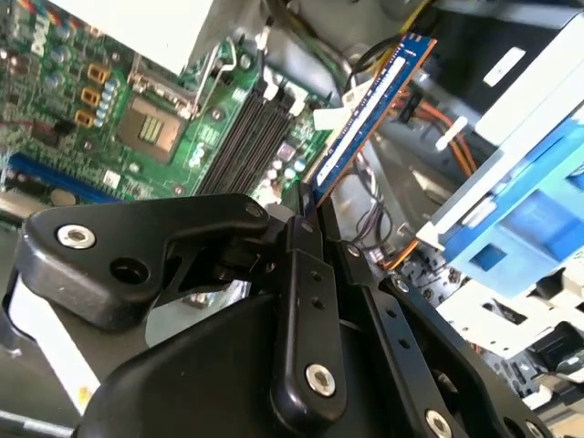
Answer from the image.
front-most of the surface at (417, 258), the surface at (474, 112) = surface at (474, 112)
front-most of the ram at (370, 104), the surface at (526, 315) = ram at (370, 104)
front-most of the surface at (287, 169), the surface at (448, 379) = surface at (448, 379)
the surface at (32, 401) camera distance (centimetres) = 23.0
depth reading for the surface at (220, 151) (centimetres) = 27.6
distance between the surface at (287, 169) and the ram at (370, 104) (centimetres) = 14.8
